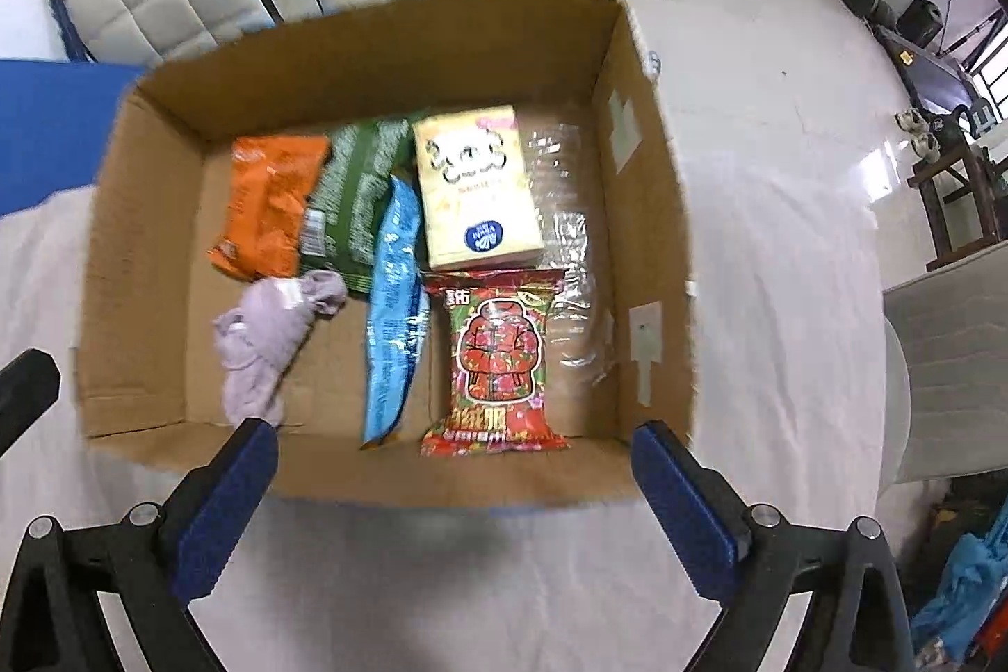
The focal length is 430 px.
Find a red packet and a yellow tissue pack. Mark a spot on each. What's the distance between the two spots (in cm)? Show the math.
Red packet: at (495, 363), depth ≈ 24.3 cm
Yellow tissue pack: at (476, 183), depth ≈ 23.2 cm
Difference in the image plane ≈ 10.1 cm
Depth difference = 24.3 − 23.2 = 1.1 cm
Straight-line distance = √(difference in the image plane² + depth difference²) = √(10.1² + 1.1²) = 10.2 cm
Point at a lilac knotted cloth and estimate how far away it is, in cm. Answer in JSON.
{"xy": [275, 329], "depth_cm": 24.7}
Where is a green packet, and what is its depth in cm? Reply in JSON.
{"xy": [356, 196], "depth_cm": 25.0}
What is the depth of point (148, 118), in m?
0.240
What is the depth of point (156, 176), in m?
0.258
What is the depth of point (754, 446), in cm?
23.1
